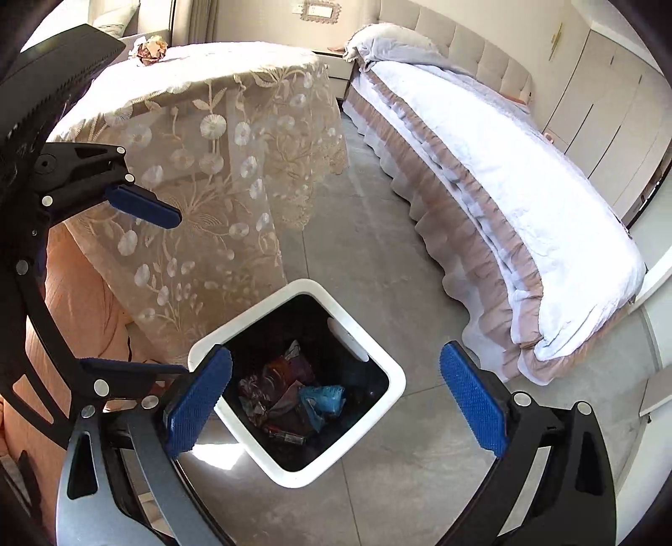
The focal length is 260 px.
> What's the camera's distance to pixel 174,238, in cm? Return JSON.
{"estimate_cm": 24.1}
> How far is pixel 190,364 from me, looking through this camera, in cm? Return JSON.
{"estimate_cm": 24.9}
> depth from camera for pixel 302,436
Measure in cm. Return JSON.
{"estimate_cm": 42.6}
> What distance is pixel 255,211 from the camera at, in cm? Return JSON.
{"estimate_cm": 27.8}
